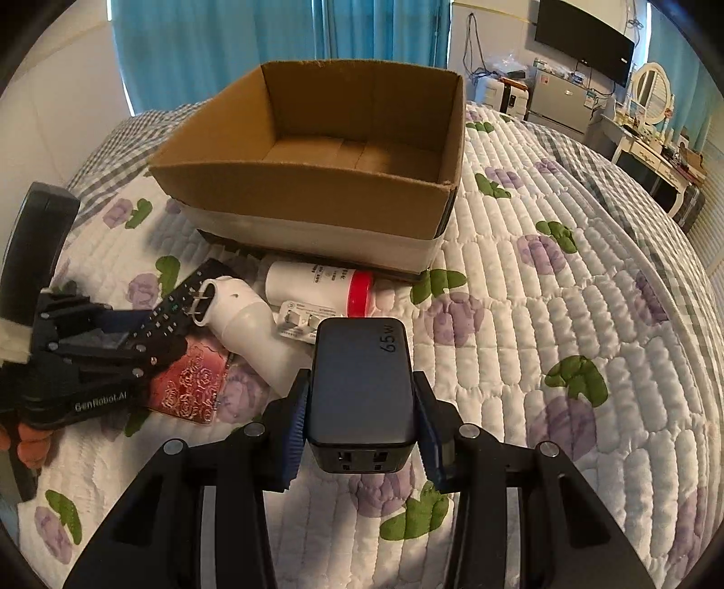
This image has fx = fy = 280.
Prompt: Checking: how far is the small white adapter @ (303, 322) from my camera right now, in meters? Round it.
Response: It's about 0.16 meters away.

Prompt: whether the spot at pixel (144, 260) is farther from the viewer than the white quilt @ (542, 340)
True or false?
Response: true

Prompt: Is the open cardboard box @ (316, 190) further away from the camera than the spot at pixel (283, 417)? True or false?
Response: true

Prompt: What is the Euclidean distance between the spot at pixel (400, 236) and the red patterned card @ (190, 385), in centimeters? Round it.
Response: The distance is about 17 centimeters.

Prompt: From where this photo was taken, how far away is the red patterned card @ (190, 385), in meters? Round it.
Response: About 0.16 meters.

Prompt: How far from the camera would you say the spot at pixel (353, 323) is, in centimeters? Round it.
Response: I'd say 13 centimeters.

